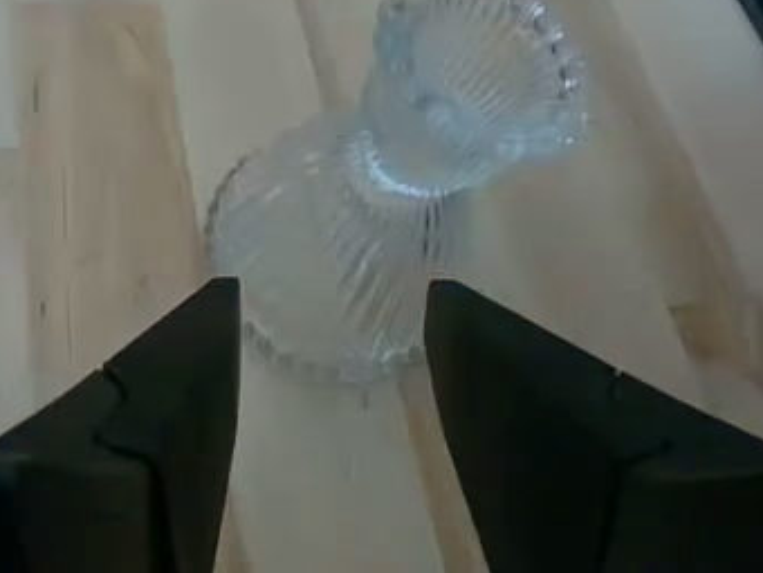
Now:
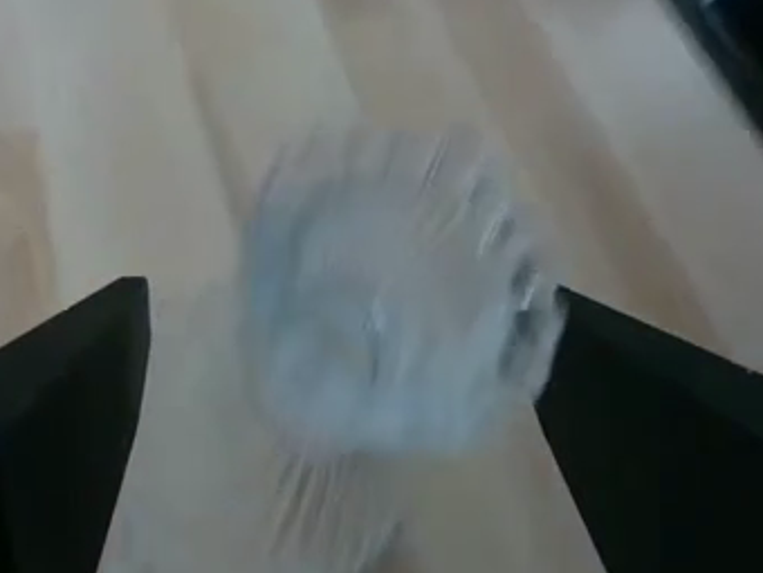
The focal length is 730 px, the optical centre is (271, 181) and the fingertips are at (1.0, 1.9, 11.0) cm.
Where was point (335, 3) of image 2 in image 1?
out of view
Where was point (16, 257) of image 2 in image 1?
[147, 106]
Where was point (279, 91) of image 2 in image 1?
out of view
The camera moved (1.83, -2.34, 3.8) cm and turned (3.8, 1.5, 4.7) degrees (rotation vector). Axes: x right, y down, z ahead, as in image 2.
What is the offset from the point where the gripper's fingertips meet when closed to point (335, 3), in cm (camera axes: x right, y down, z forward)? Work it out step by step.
Same point in image 1: out of view, so can't triangulate
Depth ≈ 25.4 cm
Right of the camera = (x - centre x) * depth / focal length = (335 - 271) * 25.4 / 730 = 2.2 cm
Down from the camera = (y - centre y) * depth / focal length = (3 - 181) * 25.4 / 730 = -6.2 cm
Offset = (right, down, depth) - fingertips = (2.2, -6.2, 25.4) - (1.0, 1.9, 11.0) = (1.2, -8.1, 14.4) cm
If I closed now, would that point be between the fingertips? no
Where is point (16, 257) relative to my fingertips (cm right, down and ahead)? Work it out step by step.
Same point in image 1: (147, 106)
Lens distortion: small
With the camera's turn undone = (147, 106) rotated by (-3.8, -1.5, -4.7) degrees = (124, 166)
Parallax in x = 124 - 16 = 108 px
Pixels from centre = 124 - 271 = -147 px
Depth = (focal length * move right - pixels from centre * move ahead) / parallax = (730 * 1.83 - (-147) * 3.8) / 108 = (1335.9 - (-558.6)) / 108 = 1894.5 / 108 = 17.5 cm
Right of the camera = (x - centre x) * depth / focal length = (16 - 271) * 17.5 / 730 = -6.1 cm
Down from the camera = (y - centre y) * depth / focal length = (257 - 181) * 17.5 / 730 = 1.8 cm
Offset = (right, down, depth) - fingertips = (-6.1, 1.8, 17.5) - (1.0, 1.9, 11.0) = (-7.1, -0.1, 6.5) cm
If I closed now, would that point be between the fingertips? no
